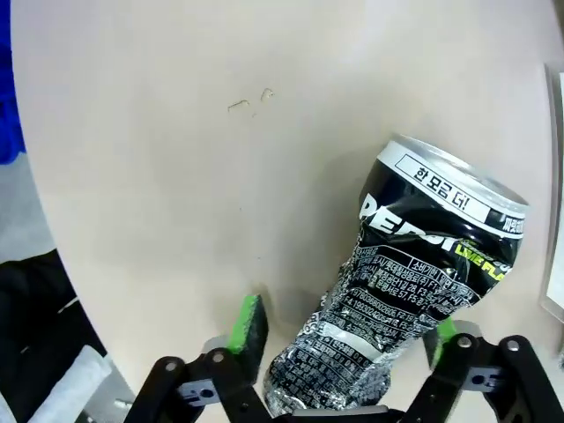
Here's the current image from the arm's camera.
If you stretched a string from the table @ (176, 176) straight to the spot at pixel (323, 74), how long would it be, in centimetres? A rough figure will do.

Roughly 8 cm.

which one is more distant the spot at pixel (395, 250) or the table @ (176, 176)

The table @ (176, 176).

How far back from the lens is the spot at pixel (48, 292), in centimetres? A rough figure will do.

Roughly 54 cm.

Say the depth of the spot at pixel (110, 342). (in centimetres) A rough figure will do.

Roughly 22 cm.

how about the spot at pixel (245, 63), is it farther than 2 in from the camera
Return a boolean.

True

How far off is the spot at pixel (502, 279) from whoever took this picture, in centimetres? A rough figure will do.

Roughly 13 cm.

